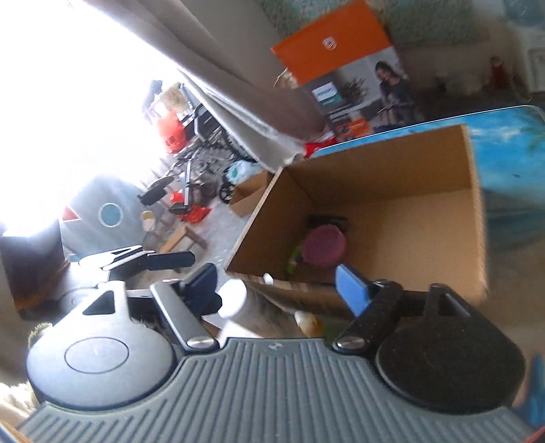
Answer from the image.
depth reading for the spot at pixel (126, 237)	2.07m.
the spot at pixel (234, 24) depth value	1.24m.
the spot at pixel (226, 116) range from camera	1.48m.
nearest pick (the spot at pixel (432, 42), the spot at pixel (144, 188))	The spot at pixel (432, 42).
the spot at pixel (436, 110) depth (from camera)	1.18m.
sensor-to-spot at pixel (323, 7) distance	1.24m.
